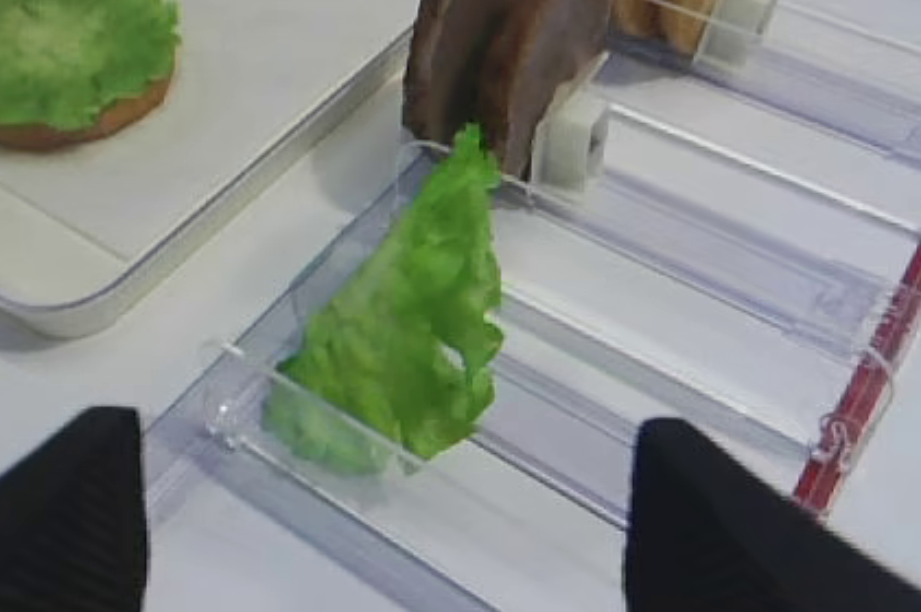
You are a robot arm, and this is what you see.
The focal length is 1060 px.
Work out how far the gripper fingertips are from the lettuce near <403, 346>. I need it in centimeters. Digits only.
18.3
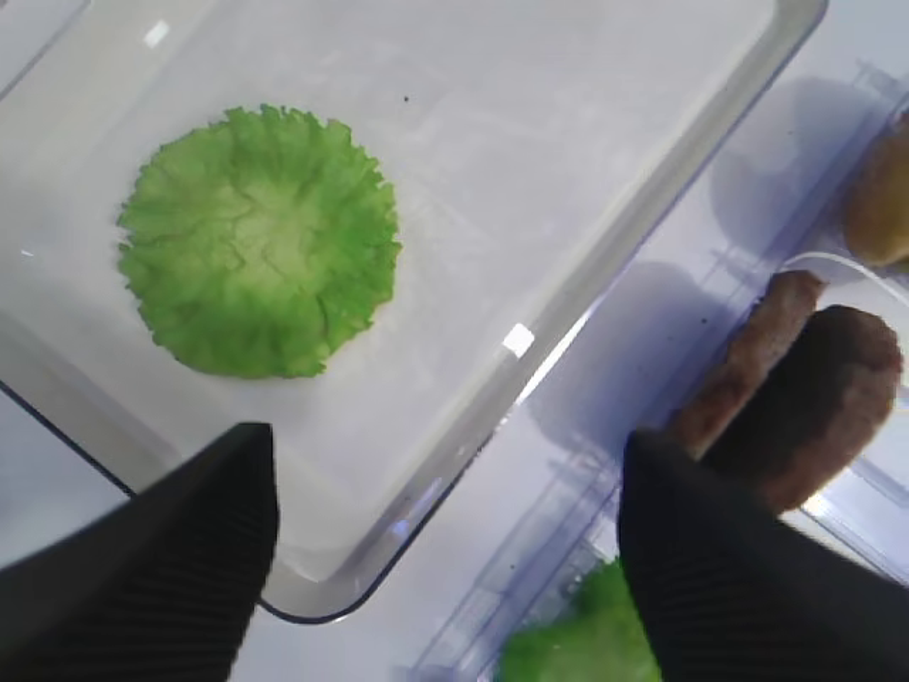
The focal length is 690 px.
Work out how far the gripper fingertips are from the lettuce near <260, 249>. I need it in centimeters. Digits only.
19.5
